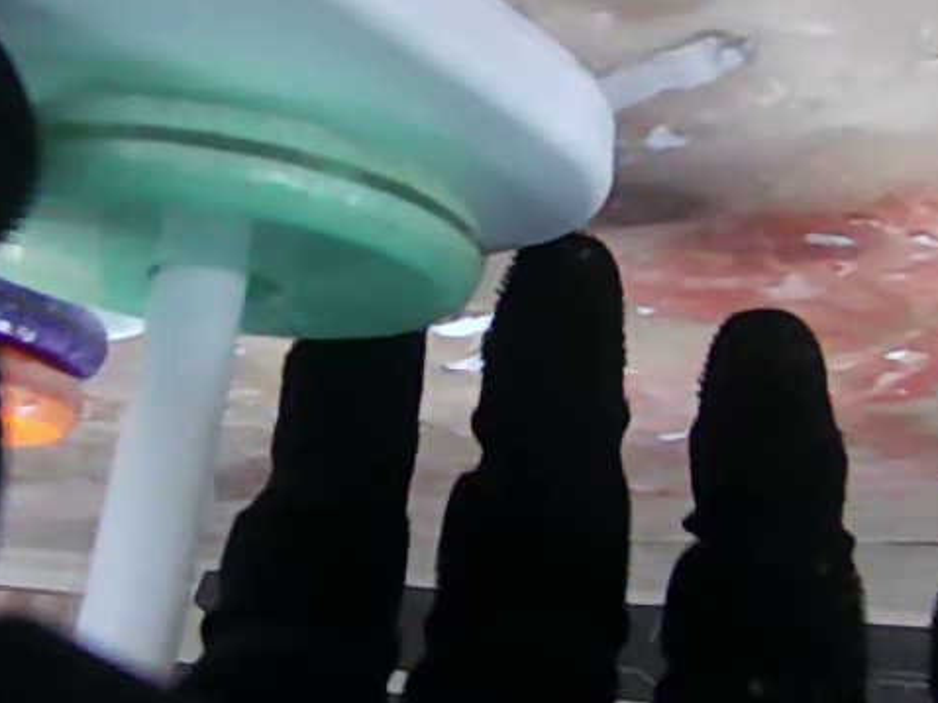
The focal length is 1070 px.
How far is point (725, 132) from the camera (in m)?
0.14
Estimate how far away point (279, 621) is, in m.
0.13
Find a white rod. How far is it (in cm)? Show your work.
Location: (132, 619)
Edge pixels: (121, 435), (215, 455)
Size in the image = √((215 − 121)² + (455 − 435)²) = 96 px
Real size ≈ 1.1 cm
Distance = focal length × real size ÷ size in the image = 1070 × 1.1 ÷ 96 = 12.3 cm
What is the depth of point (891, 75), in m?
0.12
